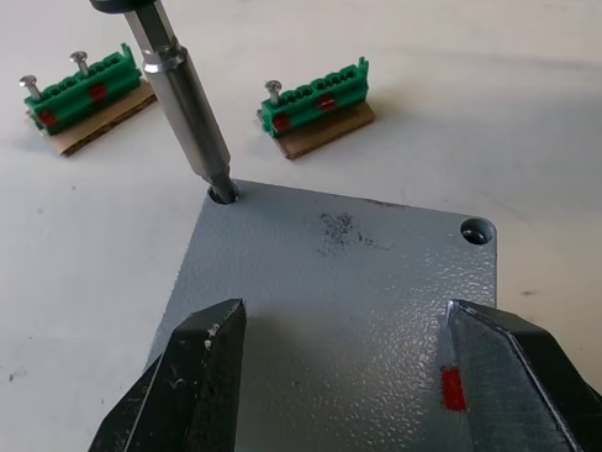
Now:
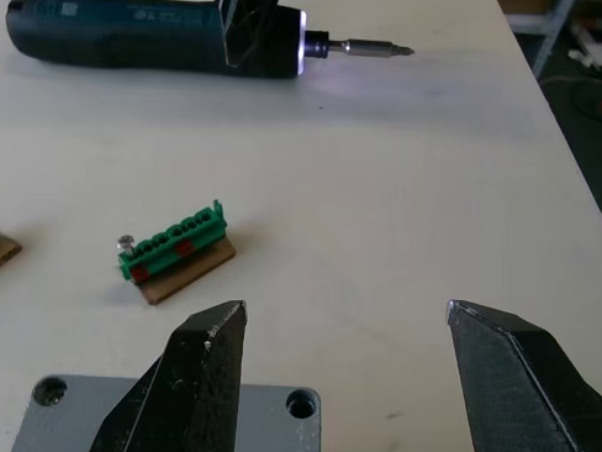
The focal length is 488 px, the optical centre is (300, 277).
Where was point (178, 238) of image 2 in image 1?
[322, 92]
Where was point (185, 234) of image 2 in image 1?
[329, 88]
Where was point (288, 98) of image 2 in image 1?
out of view
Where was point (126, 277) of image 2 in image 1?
[266, 128]
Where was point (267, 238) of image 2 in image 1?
[407, 108]
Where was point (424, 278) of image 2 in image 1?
[575, 164]
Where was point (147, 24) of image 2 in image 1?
out of view
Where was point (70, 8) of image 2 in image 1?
out of view
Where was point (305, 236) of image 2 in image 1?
[447, 109]
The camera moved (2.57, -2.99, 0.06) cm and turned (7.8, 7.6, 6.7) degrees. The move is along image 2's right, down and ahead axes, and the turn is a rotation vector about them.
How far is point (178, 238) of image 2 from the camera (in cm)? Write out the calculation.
In image 1: (322, 92)
Lens distortion: small
Without the rotation = (322, 92) rotated by (-7.8, -7.6, -6.7) degrees = (240, 166)
Disparity in y = 166 - 238 = -72 px
Pixels from centre = 166 - 277 = -111 px
Depth = (focal length * move down - pixels from centre * move ahead) / disparity = (488 * (-2.99) - (-111) * 0.06) / (-72) = (-1459.12 - (-6.66)) / (-72) = -1452.46 / (-72) = 20.2 cm
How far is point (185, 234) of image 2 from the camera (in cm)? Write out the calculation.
In image 1: (329, 88)
Lens distortion: small
Without the rotation = (329, 88) rotated by (-7.8, -7.6, -6.7) degrees = (247, 162)
Disparity in y = 162 - 234 = -72 px
Pixels from centre = 162 - 277 = -115 px
Depth = (focal length * move down - pixels from centre * move ahead) / disparity = (488 * (-2.99) - (-115) * 0.06) / (-72) = (-1459.12 - (-6.9)) / (-72) = -1452.22 / (-72) = 20.2 cm
